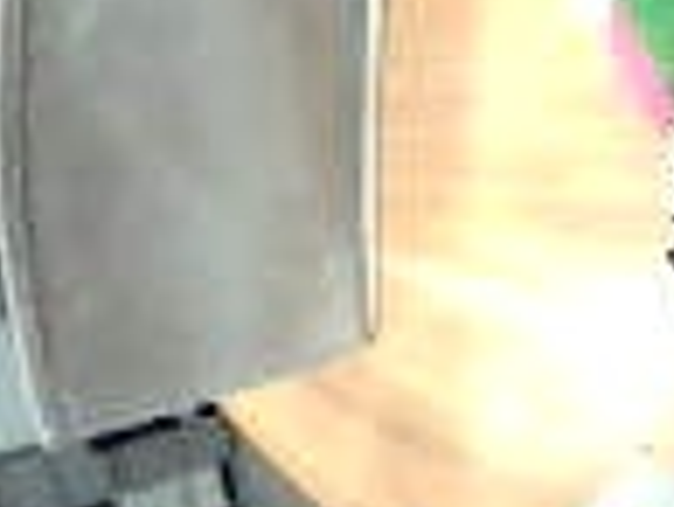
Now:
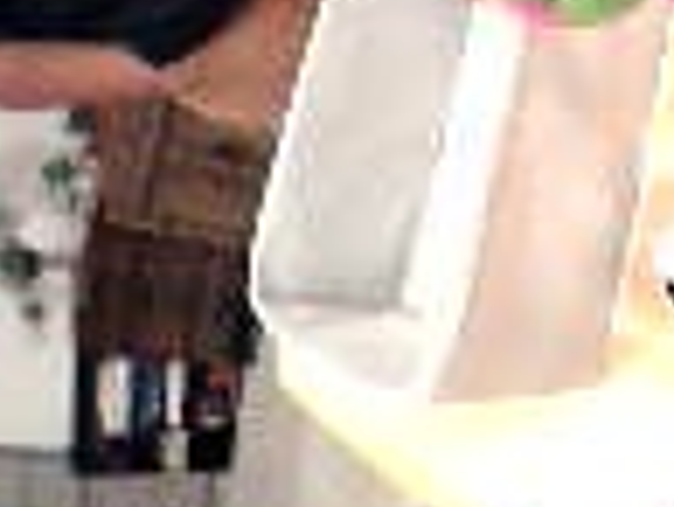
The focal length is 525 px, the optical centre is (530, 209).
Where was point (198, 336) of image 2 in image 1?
hidden
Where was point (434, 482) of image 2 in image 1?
[286, 454]
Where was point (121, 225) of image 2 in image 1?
hidden
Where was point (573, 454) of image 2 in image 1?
[376, 434]
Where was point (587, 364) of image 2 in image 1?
[334, 340]
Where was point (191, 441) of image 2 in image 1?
hidden
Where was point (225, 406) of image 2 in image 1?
hidden
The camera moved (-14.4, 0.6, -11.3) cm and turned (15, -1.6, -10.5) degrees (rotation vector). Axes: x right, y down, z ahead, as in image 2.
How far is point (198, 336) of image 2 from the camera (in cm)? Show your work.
Same point in image 1: hidden, so can't triangulate
Depth ≈ 215.2 cm
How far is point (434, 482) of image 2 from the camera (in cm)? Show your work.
Same point in image 1: (286, 454)
Lens distortion: too large to triangulate
Depth ≈ 44.1 cm
